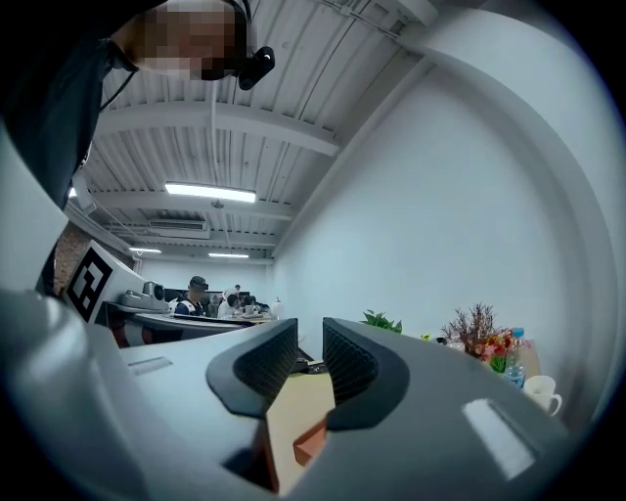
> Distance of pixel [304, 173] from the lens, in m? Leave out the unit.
2.283
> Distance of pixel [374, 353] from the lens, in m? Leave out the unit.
0.057
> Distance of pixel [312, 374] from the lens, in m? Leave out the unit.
0.607
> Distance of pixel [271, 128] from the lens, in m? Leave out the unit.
1.291
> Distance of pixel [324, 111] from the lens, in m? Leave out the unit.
1.335
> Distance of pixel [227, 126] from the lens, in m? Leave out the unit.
1.168
